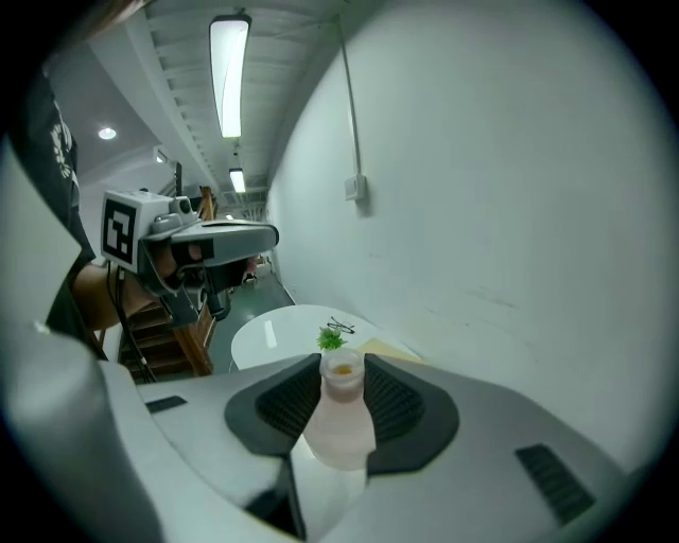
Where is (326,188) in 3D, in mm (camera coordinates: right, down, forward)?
(-77, -463, 810)

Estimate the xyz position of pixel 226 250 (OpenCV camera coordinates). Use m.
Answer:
(-0.109, -0.021, 0.134)

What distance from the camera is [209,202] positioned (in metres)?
2.199

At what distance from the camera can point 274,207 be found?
2.465 m

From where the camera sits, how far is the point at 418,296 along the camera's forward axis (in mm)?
452

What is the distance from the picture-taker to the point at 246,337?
0.643 meters

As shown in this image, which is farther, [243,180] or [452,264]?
[243,180]

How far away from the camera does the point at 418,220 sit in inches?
15.69

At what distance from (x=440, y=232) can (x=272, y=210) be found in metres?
2.975

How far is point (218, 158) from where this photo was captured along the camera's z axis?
1.739 meters

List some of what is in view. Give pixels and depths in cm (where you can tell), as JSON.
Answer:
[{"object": "white table", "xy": [278, 331], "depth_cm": 69.3}, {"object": "small container", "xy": [342, 417]}]

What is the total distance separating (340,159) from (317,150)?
287mm

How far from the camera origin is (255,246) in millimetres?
150

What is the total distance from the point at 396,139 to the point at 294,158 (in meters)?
1.134

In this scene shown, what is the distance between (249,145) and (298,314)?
7.800ft

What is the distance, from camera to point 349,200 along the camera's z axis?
2.145 ft

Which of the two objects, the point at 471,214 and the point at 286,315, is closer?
the point at 471,214

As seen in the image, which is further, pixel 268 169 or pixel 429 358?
pixel 268 169
